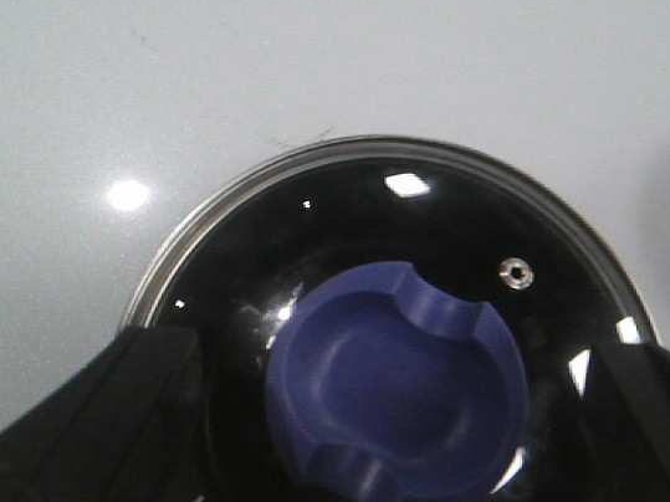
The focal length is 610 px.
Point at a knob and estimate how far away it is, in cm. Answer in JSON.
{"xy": [398, 401], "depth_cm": 14.0}
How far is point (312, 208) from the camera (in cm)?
19.8
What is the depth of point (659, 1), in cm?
33.2
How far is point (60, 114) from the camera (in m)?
0.29
